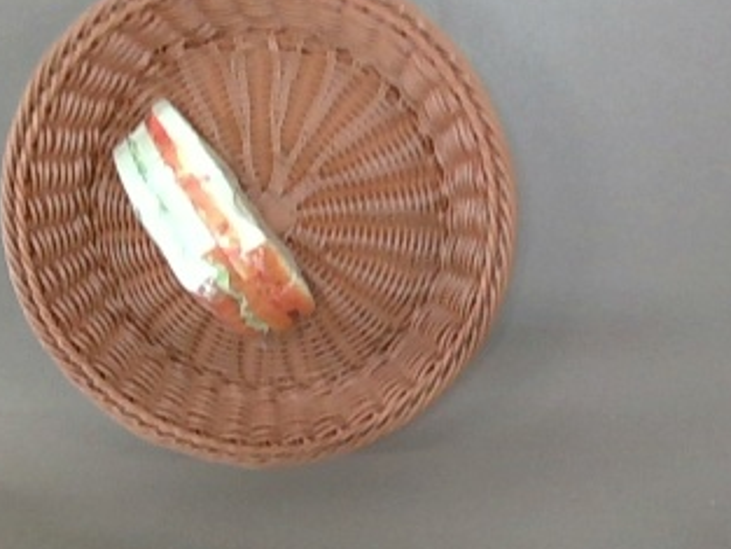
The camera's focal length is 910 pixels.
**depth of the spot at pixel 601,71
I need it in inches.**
21.9

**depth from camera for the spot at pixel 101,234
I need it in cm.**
57.5

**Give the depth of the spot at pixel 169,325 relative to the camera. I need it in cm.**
58.2

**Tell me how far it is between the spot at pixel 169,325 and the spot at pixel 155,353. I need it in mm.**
20

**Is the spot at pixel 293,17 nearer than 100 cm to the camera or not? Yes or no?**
Yes.

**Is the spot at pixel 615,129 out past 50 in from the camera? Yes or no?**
No.

